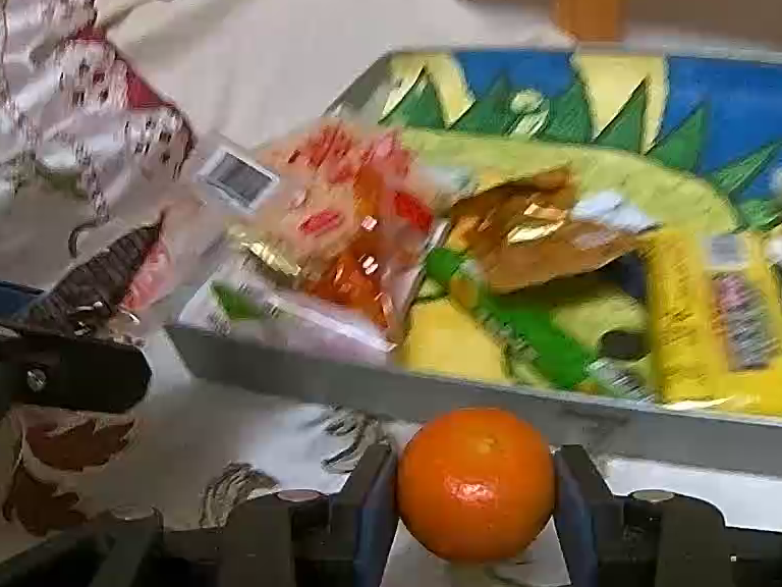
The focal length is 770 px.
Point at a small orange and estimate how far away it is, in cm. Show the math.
Location: (476, 473)
Opposite edges: (476, 409), (476, 562)
Size in the image = 562 − 409 = 153 px
Real size ≈ 2.8 cm
Distance = focal length × real size / size in the image = 770 × 2.8 / 153 = 14.1 cm
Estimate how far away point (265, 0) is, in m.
0.48
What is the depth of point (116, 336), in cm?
18.7
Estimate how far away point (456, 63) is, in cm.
45.2
